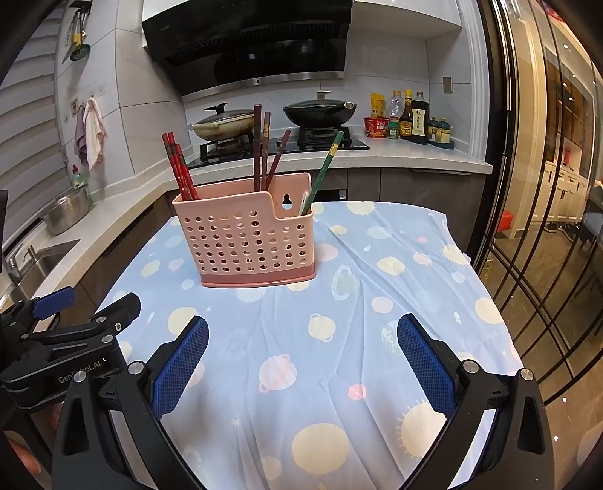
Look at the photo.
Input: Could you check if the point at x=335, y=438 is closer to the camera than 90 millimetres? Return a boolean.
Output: false
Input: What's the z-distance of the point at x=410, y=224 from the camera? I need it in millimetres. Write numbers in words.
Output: four hundred fifty-six millimetres
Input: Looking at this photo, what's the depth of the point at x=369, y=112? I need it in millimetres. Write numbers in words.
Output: one thousand one hundred three millimetres
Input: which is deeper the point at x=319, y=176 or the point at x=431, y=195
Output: the point at x=431, y=195
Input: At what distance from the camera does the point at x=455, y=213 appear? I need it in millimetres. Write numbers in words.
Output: eight hundred forty-two millimetres
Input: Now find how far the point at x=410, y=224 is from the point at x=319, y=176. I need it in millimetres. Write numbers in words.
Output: two hundred fifty-eight millimetres
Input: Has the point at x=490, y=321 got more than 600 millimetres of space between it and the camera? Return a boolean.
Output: false
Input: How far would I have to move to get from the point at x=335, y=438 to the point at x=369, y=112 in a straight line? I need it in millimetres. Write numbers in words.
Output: one thousand three hundred eighty-seven millimetres
